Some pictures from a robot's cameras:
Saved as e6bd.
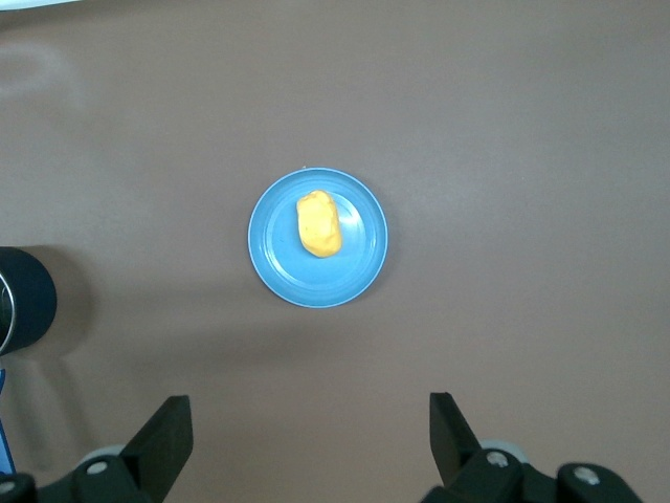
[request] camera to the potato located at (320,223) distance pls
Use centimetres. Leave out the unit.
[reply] 54.9
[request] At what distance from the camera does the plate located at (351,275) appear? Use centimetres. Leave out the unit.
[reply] 58.6
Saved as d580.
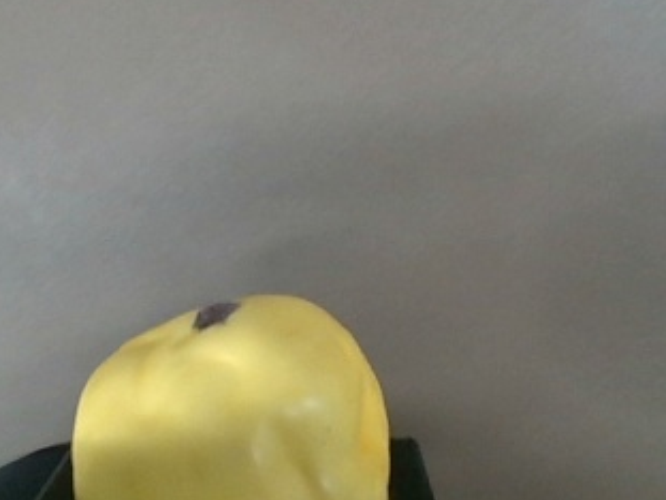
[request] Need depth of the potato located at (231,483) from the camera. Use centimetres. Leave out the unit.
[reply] 12.5
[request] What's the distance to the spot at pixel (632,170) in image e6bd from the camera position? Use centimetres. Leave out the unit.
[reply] 57.0
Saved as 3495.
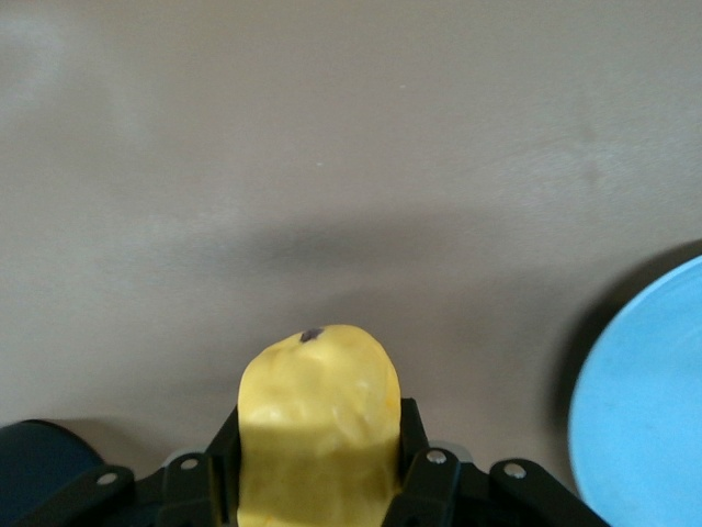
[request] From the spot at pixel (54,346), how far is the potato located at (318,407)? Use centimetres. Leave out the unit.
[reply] 29.8
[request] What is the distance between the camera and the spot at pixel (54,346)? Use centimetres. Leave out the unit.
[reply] 32.3
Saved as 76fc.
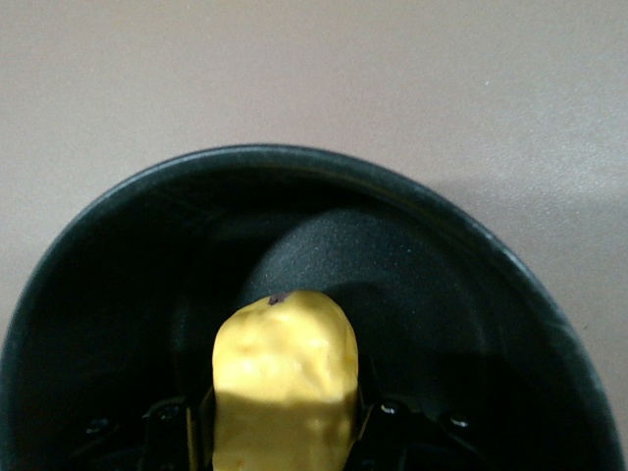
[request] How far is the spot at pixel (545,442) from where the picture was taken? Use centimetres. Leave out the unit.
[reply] 10.1
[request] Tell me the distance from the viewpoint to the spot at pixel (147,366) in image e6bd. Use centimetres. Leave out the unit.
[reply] 62.0
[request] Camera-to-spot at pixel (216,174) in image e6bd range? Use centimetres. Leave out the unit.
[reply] 59.7
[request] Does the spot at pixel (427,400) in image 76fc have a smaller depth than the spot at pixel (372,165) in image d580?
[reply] Yes
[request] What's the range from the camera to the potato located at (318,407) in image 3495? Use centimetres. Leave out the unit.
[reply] 12.3
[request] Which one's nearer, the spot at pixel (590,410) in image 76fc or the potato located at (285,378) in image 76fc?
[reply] spot at pixel (590,410) in image 76fc
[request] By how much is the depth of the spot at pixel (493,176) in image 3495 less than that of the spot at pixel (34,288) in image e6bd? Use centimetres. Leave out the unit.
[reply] 34.4
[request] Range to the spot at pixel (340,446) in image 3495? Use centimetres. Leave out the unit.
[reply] 12.0
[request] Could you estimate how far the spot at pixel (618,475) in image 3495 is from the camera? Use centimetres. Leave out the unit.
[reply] 22.4
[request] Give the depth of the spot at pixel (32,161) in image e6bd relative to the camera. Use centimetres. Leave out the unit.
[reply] 60.6
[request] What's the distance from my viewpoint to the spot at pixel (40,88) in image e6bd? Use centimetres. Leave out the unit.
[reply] 59.7
